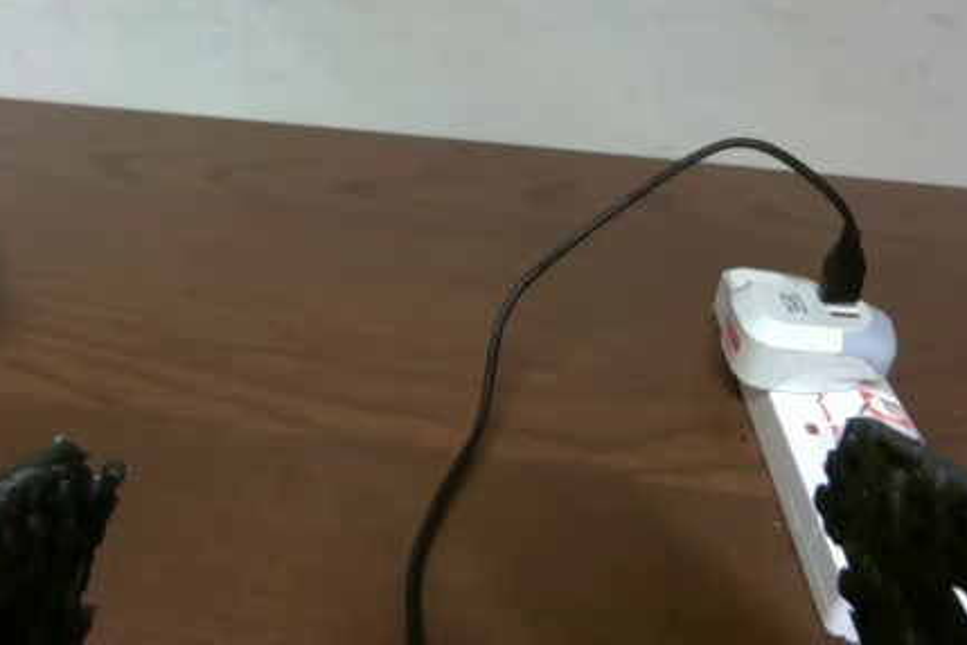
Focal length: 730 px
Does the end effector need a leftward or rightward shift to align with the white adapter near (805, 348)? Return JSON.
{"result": "right"}
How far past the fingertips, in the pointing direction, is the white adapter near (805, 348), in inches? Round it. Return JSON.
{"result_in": 8}
